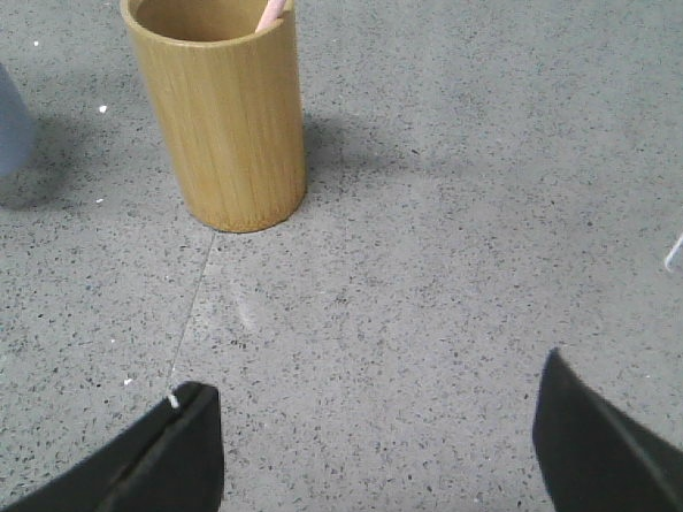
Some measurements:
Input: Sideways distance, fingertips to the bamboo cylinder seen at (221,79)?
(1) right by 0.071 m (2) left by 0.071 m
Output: (2)
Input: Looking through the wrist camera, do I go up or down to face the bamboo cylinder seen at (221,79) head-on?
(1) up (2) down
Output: (1)
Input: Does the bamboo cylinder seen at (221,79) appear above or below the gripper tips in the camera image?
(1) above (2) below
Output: (1)
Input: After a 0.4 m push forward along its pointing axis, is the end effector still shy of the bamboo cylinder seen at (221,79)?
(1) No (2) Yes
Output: (1)
